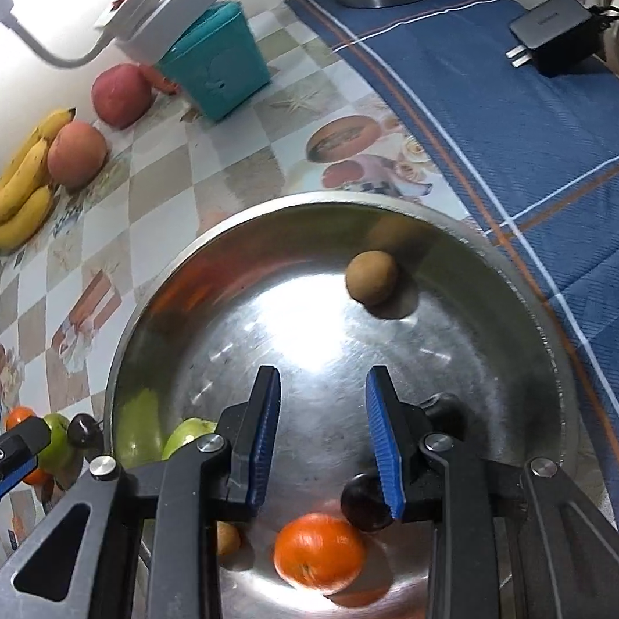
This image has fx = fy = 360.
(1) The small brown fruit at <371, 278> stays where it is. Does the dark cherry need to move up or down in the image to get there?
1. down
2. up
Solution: 2
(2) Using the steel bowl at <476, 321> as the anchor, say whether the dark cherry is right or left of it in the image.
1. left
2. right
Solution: 1
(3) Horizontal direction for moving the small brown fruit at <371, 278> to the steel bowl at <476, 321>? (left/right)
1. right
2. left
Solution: 1
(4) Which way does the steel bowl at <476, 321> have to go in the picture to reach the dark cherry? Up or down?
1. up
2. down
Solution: 2
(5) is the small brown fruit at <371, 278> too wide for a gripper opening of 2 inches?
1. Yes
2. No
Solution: 2
